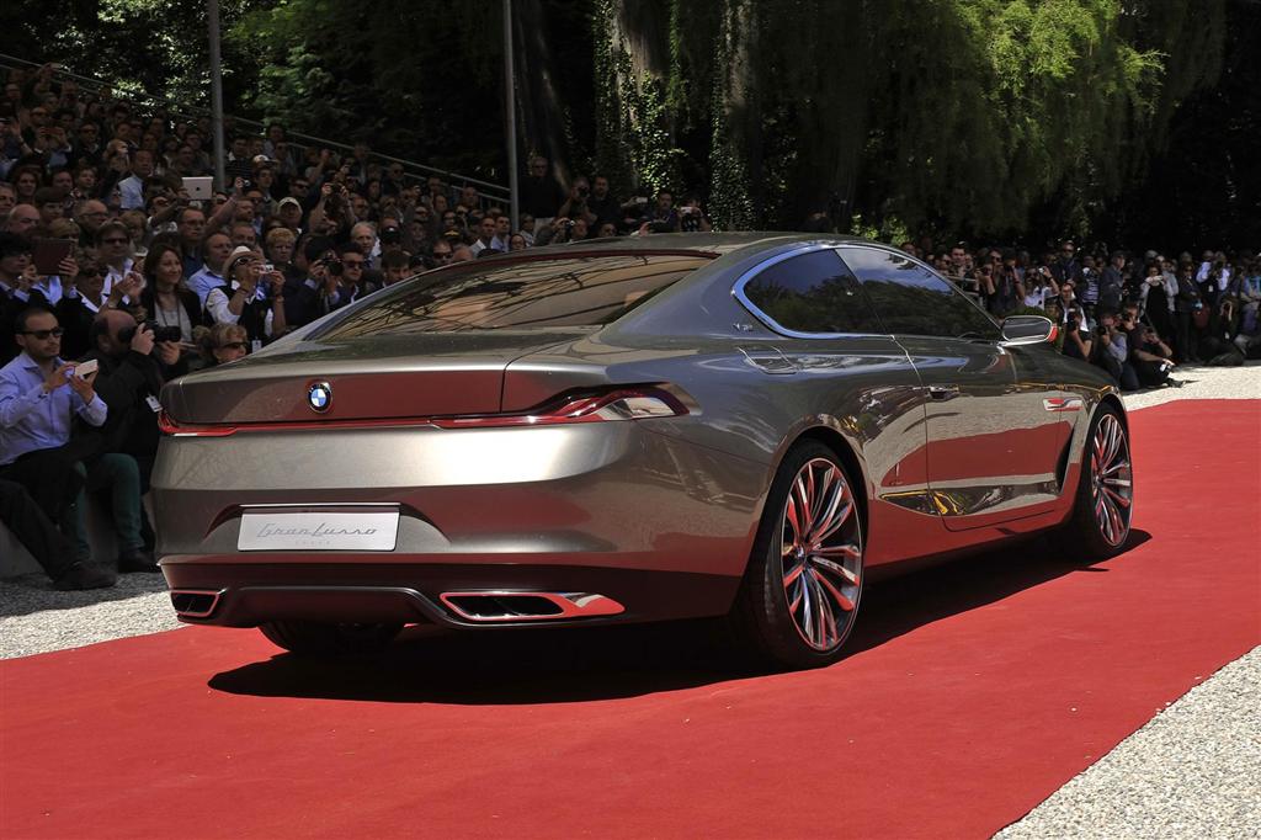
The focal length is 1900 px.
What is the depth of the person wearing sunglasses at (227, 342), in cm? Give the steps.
Edge pixels: (199, 345), (250, 346)
True size ≈ 28.4 cm
Size in the image = √((250 - 199)² + (346 - 345)²) = 51 px
Depth = focal length × true size / size in the image = 1900 × 28.4 / 51 = 1058.0 cm
